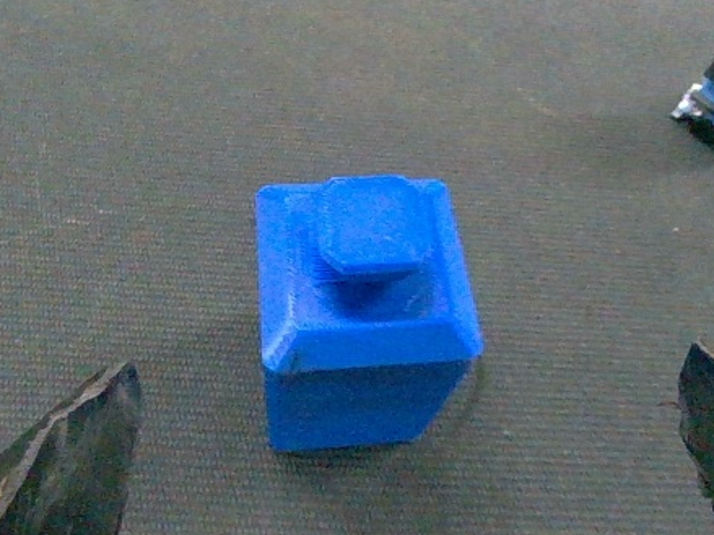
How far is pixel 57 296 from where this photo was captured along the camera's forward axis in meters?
0.209

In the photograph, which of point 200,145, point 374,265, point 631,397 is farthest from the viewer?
point 200,145

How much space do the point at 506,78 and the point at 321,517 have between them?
0.193 m

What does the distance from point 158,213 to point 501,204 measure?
0.124 meters

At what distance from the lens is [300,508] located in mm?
184

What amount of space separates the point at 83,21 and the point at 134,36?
0.024 metres

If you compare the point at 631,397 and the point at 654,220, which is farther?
the point at 654,220

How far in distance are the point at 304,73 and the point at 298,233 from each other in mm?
151

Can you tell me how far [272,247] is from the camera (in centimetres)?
14.0

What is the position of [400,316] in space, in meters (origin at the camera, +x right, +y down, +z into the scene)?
(0.009, 0.010, 0.131)

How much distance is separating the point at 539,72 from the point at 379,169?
93mm

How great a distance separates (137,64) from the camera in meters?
0.265

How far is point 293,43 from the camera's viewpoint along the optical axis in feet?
0.918

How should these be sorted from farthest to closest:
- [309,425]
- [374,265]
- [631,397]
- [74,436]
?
[631,397] → [309,425] → [374,265] → [74,436]

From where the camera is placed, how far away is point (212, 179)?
0.780 feet

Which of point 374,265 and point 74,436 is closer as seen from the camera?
point 74,436

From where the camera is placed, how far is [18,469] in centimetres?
7.7

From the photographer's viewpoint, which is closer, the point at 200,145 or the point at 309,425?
the point at 309,425

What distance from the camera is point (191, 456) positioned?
0.188m

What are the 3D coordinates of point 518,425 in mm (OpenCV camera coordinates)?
(48, 48, 201)

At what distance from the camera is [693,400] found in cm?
10.1

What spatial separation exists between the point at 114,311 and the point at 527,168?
159 millimetres

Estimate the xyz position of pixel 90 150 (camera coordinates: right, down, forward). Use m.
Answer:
(-0.099, -0.044, 0.240)
